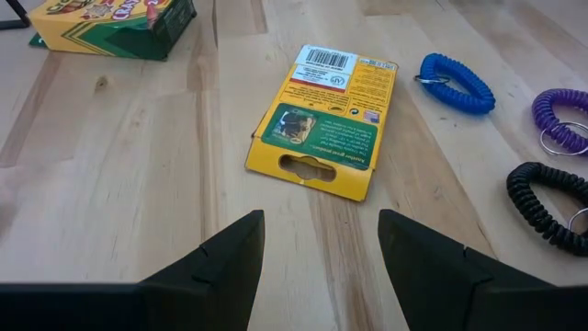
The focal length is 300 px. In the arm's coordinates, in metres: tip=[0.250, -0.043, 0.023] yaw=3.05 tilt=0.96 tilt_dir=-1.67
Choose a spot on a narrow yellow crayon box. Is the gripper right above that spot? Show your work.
Narrow yellow crayon box: at (319, 132)
Spot straight below the gripper: (317, 254)
Offset right in the picture ~ 0.003 m
Offset up in the picture ~ 0.068 m
Picture right, in the arm's axes = (cos(yaw), sin(yaw)) = (cos(3.05), sin(3.05)) = (-0.996, 0.091)
Picture up, in the arm's axes = (-sin(yaw), cos(yaw)) = (-0.091, -0.996)
Move = offset right * picture right + offset up * picture up = 0.003 * (-0.996, 0.091) + 0.068 * (-0.091, -0.996) = (-0.009, -0.067) m
Target = tip + move = (0.250, -0.043) + (-0.009, -0.067) = (0.241, -0.110) m
Length of the move = sqrt((-0.009)**2 + (-0.067)**2) = 0.068 m
Lined up (within 0.02 m)? 0.068 >= 0.02, so no
